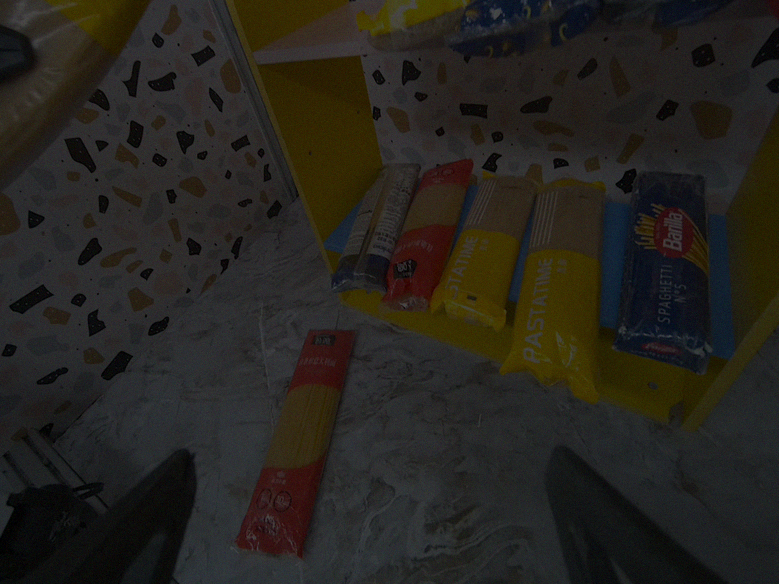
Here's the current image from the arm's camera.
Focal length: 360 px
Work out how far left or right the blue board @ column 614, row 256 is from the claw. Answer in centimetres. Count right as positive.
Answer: +28.9
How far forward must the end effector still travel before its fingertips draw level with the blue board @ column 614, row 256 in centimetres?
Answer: 31.3
